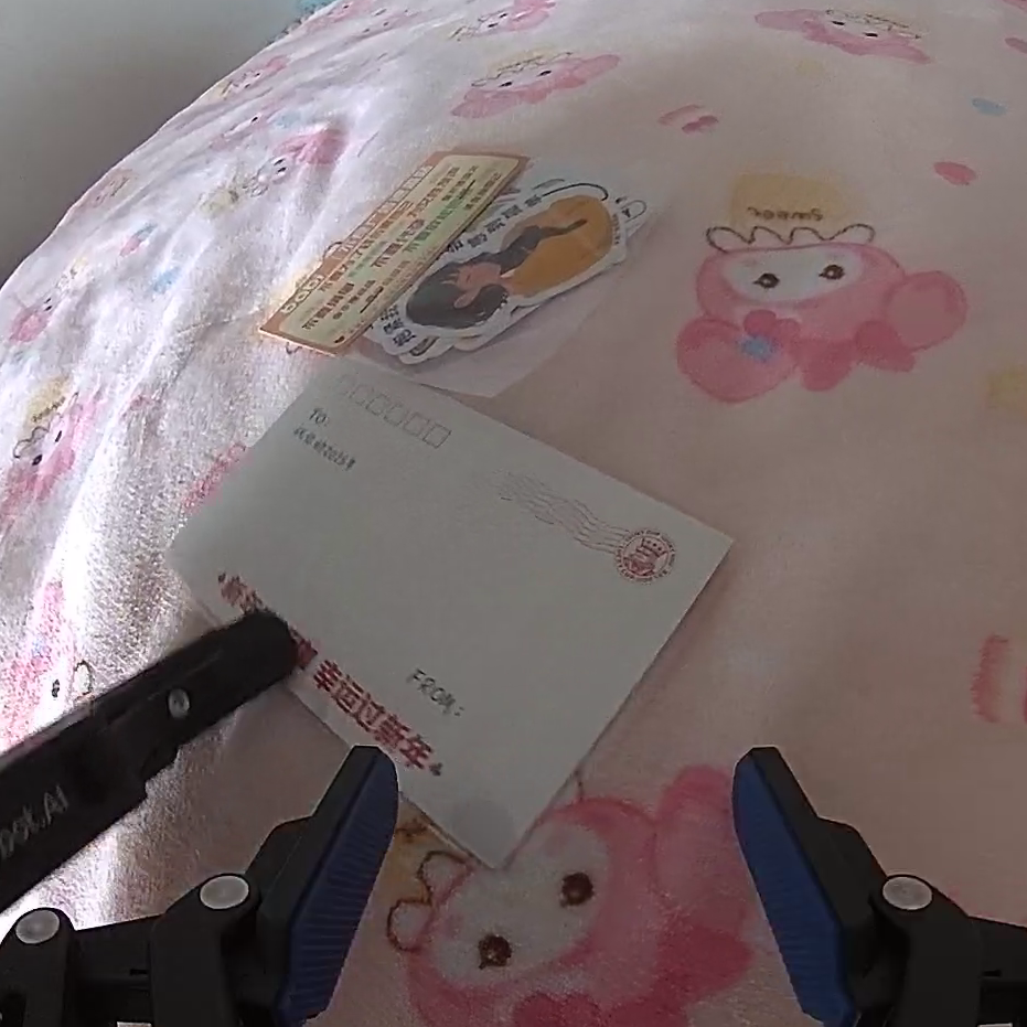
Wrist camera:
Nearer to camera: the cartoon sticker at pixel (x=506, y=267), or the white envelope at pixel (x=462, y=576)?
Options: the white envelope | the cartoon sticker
the white envelope

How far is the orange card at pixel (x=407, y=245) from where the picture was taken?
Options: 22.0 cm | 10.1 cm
22.0 cm

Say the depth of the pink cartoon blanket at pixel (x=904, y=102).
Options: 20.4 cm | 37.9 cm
20.4 cm

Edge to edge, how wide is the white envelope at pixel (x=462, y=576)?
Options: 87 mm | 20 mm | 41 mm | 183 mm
87 mm

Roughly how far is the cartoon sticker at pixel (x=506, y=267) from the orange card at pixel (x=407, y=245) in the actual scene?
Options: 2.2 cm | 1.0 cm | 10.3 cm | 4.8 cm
4.8 cm

